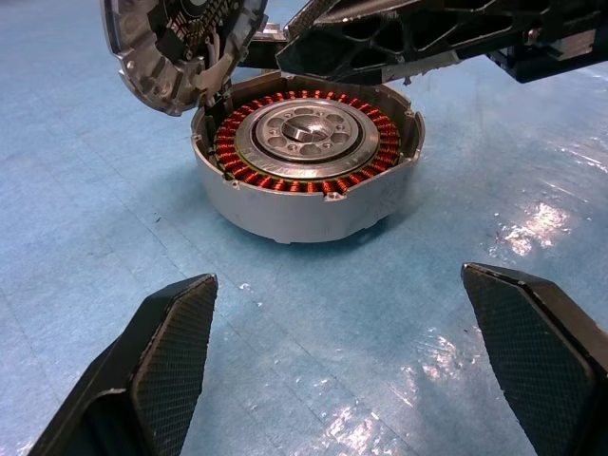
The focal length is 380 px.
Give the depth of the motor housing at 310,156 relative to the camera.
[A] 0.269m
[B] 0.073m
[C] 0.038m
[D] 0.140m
D
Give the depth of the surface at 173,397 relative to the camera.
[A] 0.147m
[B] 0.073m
B
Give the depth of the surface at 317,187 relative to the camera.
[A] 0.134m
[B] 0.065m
A
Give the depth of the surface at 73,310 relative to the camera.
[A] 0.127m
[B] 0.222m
A
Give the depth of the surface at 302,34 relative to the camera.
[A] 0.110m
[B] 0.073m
A
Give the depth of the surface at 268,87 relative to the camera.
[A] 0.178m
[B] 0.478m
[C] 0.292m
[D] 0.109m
A
